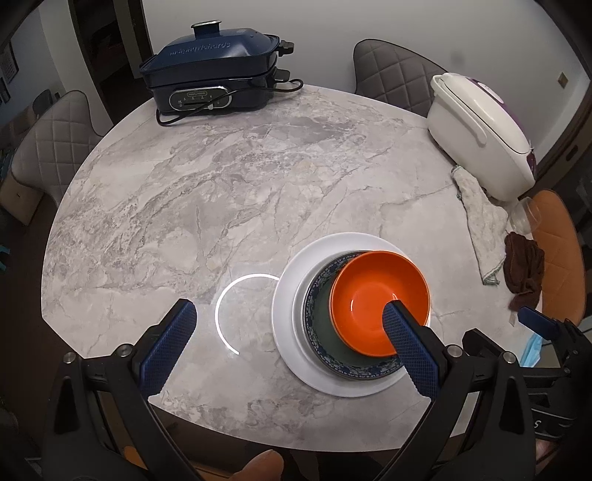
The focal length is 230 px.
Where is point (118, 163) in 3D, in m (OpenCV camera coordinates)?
(-0.391, -0.175, 0.395)

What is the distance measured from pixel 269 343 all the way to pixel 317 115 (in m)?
0.473

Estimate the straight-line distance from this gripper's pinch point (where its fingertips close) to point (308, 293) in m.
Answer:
0.100

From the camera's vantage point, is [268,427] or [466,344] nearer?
[466,344]

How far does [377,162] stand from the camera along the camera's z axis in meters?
0.408

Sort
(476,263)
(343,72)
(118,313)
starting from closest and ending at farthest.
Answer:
1. (118,313)
2. (476,263)
3. (343,72)

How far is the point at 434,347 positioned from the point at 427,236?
0.328 metres

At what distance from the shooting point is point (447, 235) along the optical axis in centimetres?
34.0

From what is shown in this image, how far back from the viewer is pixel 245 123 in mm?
446

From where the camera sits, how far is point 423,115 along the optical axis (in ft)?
2.174

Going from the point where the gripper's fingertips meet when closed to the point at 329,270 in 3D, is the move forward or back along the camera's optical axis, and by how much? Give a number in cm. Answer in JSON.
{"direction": "forward", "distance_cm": 10.7}

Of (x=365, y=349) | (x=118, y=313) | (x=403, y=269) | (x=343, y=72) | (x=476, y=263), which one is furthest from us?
(x=343, y=72)

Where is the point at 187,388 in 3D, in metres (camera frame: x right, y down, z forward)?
(-0.133, 0.195, 0.230)

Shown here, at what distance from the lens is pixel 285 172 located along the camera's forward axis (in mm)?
383

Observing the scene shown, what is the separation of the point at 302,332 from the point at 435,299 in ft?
0.695

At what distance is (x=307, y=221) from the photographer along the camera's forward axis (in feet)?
1.119

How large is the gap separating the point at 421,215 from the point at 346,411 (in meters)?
0.334

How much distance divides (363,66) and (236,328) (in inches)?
38.21

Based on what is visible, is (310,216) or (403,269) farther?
(310,216)

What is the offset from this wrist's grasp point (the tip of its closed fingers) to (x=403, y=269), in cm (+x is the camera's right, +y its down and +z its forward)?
(12.3, -0.3, 9.3)

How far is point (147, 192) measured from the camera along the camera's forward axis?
35.9 centimetres

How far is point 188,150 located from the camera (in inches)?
16.01

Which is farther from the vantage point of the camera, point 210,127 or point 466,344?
point 210,127

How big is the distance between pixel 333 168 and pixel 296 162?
0.068 meters

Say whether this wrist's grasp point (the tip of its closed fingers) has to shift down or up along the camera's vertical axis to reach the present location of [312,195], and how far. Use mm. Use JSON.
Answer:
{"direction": "up", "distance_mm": 105}

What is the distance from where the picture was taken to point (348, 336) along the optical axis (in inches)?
8.01

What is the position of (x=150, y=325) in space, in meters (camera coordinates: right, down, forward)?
(-0.196, 0.121, 0.262)
